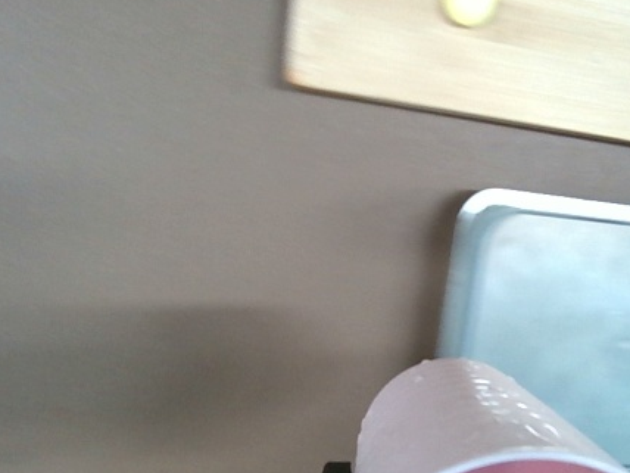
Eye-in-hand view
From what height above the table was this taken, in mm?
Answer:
The lens's height over the table is 294 millimeters.
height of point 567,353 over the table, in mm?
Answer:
Measured up from the table, point 567,353 is at 39 millimeters.
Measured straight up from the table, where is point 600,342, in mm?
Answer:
Point 600,342 is 39 millimeters above the table.
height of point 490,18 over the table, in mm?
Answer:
Measured up from the table, point 490,18 is at 15 millimeters.
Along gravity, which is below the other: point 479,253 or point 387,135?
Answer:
Of point 479,253 and point 387,135, point 387,135 is lower.
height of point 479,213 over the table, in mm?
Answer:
Relative to the table, the height of point 479,213 is 25 millimeters.
